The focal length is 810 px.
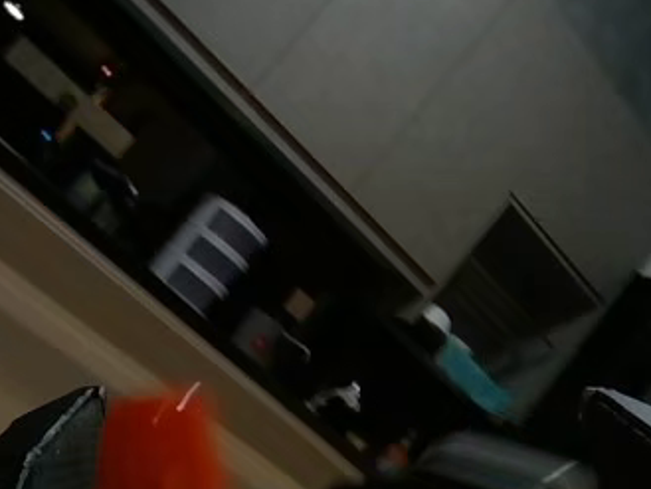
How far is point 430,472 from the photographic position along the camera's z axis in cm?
23.0

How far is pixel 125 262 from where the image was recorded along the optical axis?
28.3 centimetres

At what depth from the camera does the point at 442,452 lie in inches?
9.50

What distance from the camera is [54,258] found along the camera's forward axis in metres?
0.265
